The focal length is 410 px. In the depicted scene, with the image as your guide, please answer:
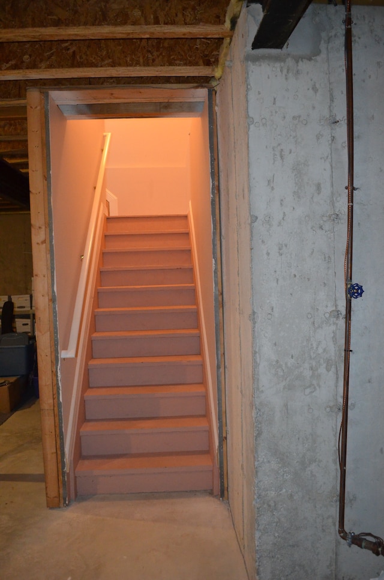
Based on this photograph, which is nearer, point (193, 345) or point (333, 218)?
point (333, 218)

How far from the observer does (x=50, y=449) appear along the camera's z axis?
258 cm

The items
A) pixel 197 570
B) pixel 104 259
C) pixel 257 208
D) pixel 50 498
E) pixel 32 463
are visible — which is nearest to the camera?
pixel 257 208

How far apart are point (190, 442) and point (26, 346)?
3.20 m

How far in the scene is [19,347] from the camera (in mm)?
5242

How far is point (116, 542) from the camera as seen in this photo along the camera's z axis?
225 cm

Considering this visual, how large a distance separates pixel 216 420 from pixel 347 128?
6.19ft

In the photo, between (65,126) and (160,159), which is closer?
(65,126)

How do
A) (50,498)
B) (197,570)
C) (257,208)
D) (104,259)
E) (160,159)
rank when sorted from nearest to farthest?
(257,208) < (197,570) < (50,498) < (104,259) < (160,159)

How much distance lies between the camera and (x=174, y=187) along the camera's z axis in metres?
6.26

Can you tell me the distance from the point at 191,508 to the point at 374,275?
1802 mm

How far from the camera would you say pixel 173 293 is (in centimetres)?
388

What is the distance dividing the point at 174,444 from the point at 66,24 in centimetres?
260

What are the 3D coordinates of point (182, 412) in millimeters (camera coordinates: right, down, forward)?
(-70, 921, 3076)

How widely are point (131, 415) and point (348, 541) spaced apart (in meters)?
1.73

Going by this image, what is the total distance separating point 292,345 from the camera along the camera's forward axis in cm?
175

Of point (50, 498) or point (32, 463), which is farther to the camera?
point (32, 463)

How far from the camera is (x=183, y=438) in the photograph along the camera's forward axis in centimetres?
293

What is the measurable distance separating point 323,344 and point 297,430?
0.39m

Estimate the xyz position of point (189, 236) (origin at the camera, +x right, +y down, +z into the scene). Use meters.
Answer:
(-0.03, -0.61, 4.61)

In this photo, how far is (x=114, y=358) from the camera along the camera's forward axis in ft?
11.0

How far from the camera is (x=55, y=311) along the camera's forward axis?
260 centimetres

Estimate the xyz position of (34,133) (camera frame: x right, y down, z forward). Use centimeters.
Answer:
(-97, -96, 252)
